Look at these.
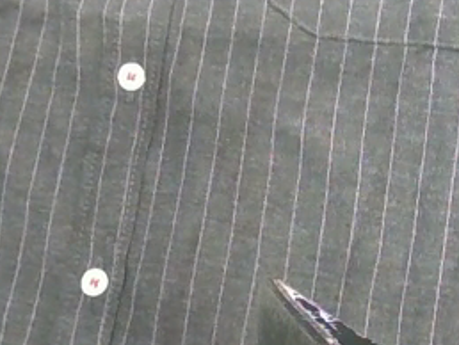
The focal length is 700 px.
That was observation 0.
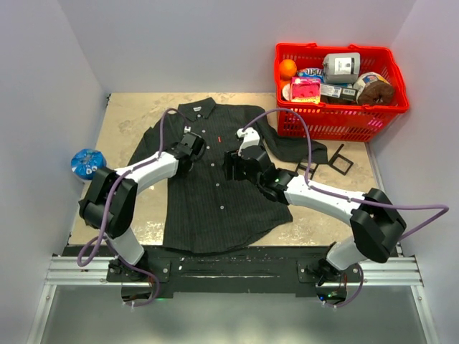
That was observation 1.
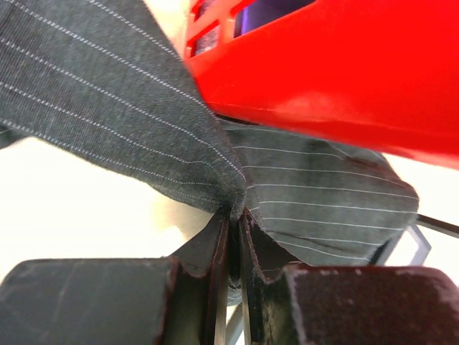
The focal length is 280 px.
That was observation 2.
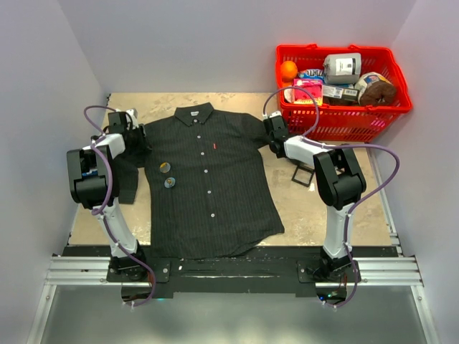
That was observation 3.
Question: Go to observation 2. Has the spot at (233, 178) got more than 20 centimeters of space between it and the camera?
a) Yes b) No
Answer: b

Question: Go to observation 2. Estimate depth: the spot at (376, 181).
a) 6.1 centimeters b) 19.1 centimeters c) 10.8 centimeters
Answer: b

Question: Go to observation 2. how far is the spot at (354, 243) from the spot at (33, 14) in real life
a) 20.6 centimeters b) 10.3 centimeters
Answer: a

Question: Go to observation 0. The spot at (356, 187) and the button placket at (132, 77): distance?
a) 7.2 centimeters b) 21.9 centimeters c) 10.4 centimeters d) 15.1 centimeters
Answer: c

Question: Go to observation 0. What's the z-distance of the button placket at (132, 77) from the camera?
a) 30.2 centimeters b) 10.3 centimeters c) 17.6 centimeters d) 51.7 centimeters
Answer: a

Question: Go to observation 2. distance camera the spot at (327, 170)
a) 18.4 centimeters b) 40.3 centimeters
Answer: a

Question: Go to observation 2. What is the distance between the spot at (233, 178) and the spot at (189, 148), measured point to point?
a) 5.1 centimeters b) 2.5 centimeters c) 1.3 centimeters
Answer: b

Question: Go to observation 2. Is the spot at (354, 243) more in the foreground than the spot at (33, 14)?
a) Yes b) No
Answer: b

